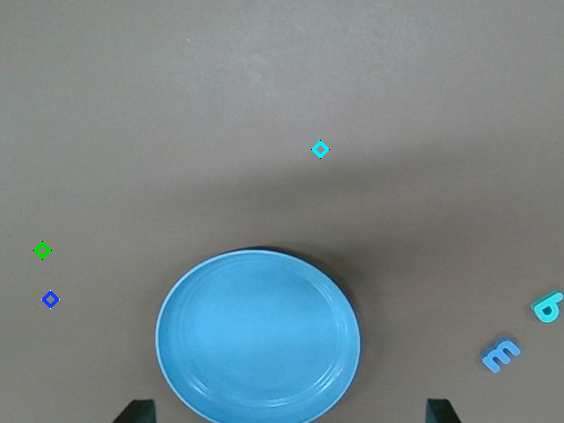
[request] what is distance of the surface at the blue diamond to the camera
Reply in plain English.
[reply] That's 0.472 m.
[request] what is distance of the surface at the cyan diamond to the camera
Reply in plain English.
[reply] Roughly 0.421 m from the viewpoint.
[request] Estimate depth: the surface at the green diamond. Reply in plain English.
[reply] The surface at the green diamond sits about 0.461 m away.
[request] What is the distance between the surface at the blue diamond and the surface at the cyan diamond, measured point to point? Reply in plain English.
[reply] Around 0.307 m, point to point.
